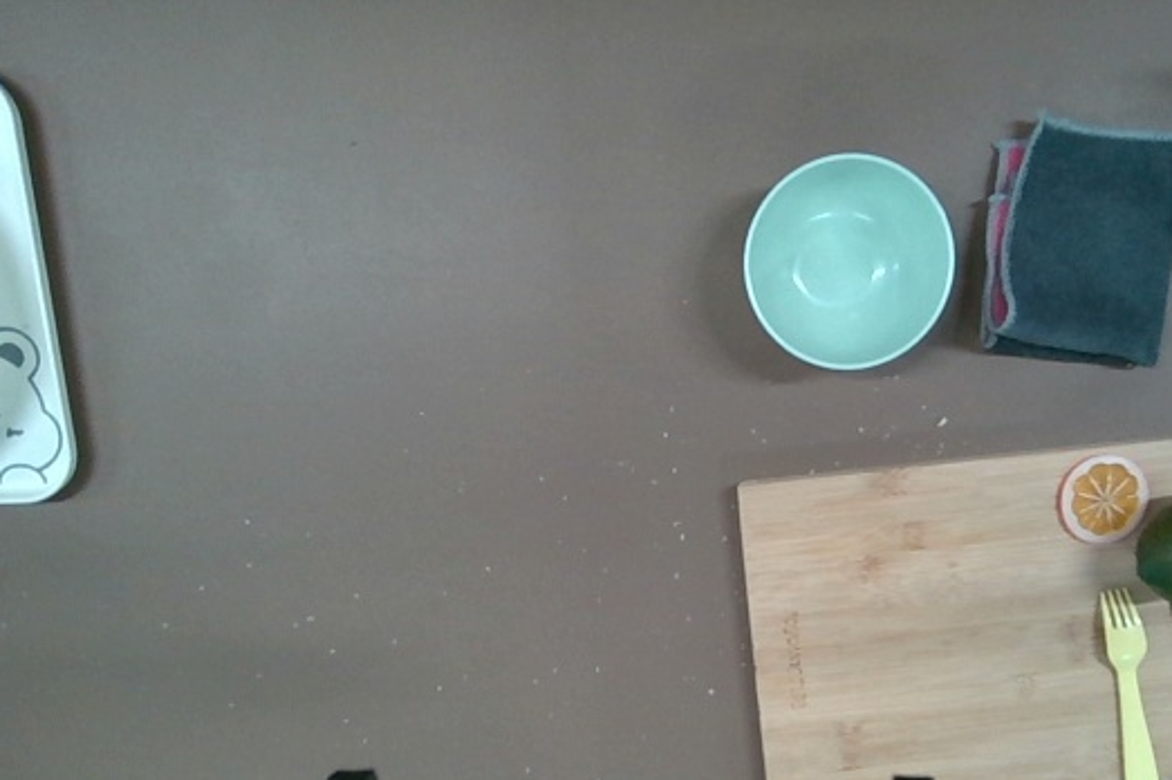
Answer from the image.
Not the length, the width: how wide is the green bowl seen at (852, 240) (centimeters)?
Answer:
11.9cm
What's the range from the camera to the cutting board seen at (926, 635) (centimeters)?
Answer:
57.2cm
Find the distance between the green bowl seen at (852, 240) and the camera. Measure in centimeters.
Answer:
52.4cm
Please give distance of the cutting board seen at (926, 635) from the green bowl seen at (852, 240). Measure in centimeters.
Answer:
25.8cm
